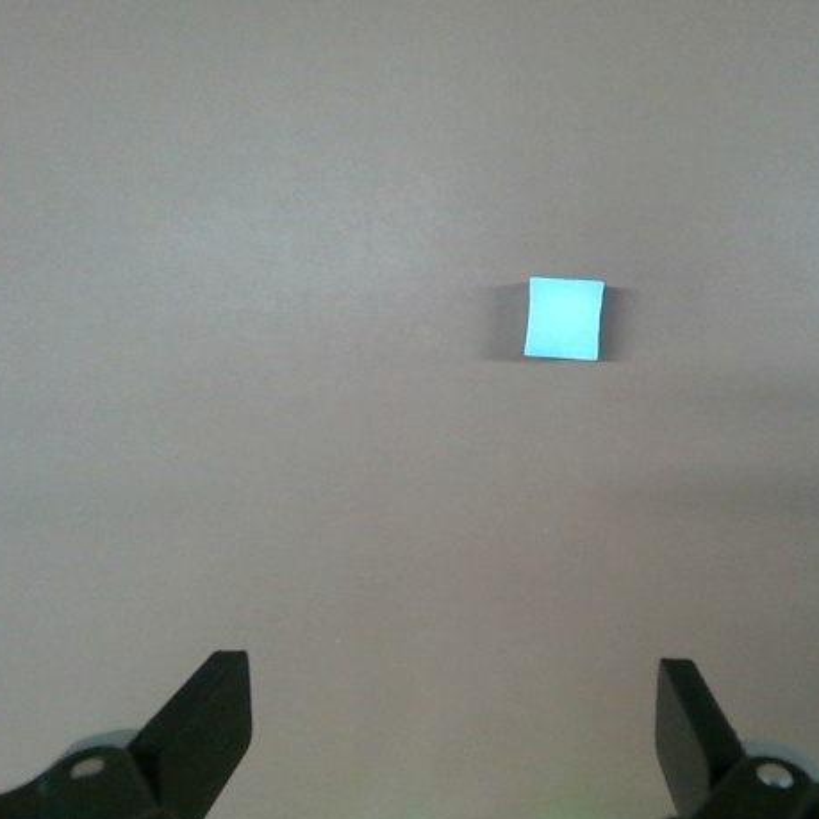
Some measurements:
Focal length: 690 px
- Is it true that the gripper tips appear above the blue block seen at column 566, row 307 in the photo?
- No
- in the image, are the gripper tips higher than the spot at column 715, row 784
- Yes
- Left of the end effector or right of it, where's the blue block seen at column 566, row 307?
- Right
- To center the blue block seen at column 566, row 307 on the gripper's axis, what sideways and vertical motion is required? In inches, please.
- Right by 2 inches, then up by 5 inches
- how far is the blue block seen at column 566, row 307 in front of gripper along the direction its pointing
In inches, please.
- 15 inches
